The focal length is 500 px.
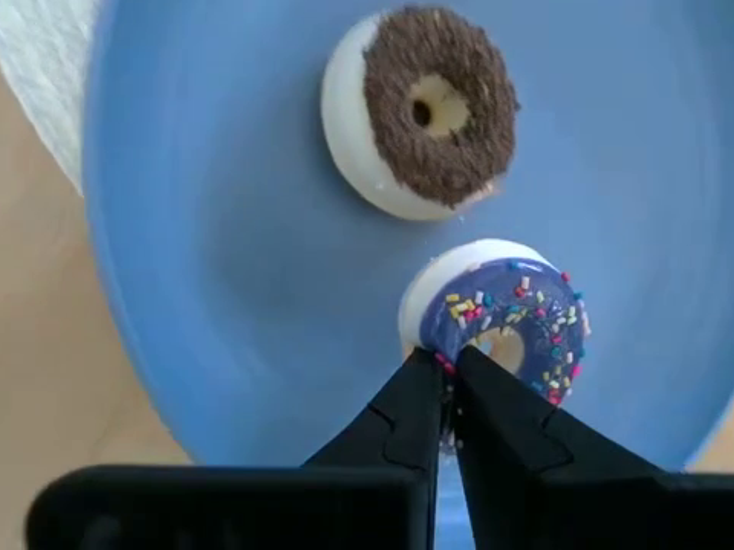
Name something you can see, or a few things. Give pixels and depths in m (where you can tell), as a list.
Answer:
- purple mini donut (503, 320): 0.105 m
- brown mini donut (422, 110)

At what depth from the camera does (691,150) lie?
161mm

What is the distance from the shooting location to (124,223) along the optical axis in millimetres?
87

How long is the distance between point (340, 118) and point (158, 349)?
0.199 ft

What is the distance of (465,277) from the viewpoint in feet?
0.339

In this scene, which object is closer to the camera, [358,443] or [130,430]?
[358,443]

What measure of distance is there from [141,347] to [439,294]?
0.057m

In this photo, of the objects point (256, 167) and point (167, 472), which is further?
point (256, 167)

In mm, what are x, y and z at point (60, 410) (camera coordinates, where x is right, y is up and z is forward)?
(-69, -30, 112)

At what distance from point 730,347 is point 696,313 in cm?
1.4

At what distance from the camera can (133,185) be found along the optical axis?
91mm

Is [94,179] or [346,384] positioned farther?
[346,384]

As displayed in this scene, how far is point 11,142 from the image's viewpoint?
104 millimetres

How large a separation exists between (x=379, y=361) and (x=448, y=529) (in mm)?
45

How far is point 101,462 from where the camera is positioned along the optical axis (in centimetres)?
11.6

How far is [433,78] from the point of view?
114mm

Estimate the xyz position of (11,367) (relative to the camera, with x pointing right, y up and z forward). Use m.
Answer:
(-0.076, -0.020, 0.107)

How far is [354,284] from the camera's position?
12.6cm
